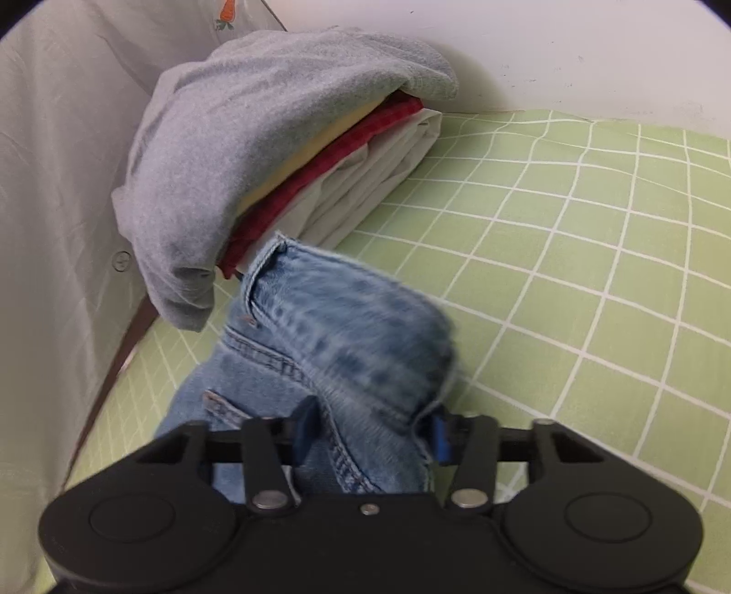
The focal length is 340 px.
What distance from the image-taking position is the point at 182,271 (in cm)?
21.4

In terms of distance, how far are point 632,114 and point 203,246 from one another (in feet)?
1.234

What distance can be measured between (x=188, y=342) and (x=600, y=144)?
1.510ft

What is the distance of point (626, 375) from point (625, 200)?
129 mm

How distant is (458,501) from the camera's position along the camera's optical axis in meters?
0.055

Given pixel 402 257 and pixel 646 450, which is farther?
pixel 402 257

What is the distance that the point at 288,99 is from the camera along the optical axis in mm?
184

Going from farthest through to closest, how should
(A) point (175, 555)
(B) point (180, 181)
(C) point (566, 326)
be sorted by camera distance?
(B) point (180, 181)
(C) point (566, 326)
(A) point (175, 555)

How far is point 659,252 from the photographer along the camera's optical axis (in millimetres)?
147

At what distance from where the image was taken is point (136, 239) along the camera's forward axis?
21.8cm

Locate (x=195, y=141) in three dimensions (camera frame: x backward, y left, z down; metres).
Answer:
(-0.191, 0.124, -0.122)

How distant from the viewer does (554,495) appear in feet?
0.170

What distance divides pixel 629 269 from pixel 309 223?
0.243 meters

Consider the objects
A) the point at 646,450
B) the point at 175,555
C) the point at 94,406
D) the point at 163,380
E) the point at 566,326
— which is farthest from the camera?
the point at 94,406

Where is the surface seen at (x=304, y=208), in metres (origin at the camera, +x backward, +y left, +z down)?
(-0.268, 0.057, -0.090)

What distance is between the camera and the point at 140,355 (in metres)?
0.416

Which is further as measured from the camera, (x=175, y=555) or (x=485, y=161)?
(x=485, y=161)

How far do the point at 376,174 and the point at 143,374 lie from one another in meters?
0.382

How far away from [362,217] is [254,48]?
0.625 feet

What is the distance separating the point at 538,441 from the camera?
75mm

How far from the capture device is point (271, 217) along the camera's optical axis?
0.829 feet

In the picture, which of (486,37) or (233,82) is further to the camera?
(486,37)

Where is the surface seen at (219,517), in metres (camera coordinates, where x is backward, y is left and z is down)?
(-0.047, 0.027, 0.035)
